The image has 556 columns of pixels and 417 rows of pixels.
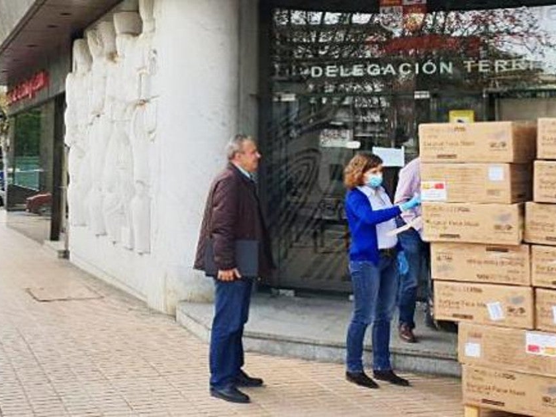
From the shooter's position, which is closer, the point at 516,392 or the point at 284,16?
the point at 516,392

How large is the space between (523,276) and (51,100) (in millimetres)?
13579

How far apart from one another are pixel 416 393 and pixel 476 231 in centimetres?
151

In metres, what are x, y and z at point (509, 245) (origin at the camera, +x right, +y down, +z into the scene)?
(1.37, 0.22, 4.87)

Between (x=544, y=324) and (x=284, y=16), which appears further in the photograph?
(x=284, y=16)

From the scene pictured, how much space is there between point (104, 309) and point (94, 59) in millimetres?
4410

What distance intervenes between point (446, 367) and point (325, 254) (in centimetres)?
308

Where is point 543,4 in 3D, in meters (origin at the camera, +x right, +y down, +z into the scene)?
(2.65, -2.04, 8.23)

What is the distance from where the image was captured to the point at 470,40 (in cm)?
850

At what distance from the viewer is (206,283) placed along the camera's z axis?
28.2 ft

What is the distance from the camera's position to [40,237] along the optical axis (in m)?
17.7

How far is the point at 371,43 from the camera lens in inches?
352

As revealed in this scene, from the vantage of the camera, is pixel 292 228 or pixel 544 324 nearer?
pixel 544 324

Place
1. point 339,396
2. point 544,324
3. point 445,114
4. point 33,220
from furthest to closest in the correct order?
1. point 33,220
2. point 445,114
3. point 339,396
4. point 544,324

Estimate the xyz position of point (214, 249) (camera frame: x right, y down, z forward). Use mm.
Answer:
(-429, 281, 5582)

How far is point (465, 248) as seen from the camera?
5.06 meters

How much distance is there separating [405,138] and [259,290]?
2425mm

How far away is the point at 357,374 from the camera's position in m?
6.06

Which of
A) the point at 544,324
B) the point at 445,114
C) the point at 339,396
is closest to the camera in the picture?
the point at 544,324

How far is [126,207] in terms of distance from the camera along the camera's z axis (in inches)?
422

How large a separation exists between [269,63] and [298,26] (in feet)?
1.75

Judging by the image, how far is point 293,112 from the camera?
9.30 metres

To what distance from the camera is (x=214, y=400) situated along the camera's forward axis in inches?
224
